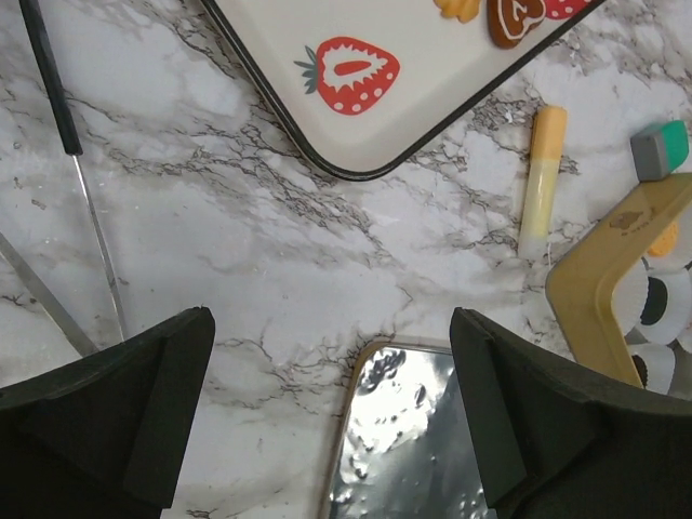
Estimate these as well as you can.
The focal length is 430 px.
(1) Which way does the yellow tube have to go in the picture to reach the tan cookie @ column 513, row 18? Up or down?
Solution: up
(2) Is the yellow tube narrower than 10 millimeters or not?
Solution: Nope
